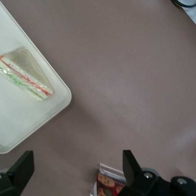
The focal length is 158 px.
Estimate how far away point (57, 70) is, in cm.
42.5
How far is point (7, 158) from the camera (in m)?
0.432
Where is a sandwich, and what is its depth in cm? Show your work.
Location: (22, 73)
Edges: (3, 54), (53, 90)
Span in pixels = sqrt((53 - 3)**2 + (90 - 54)**2) = 62 px
Real span ~ 14.5 cm
Distance from the camera = focal length * real span / span in pixels = 158 * 14.5 / 62 = 37.0 cm
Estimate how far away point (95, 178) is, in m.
0.432
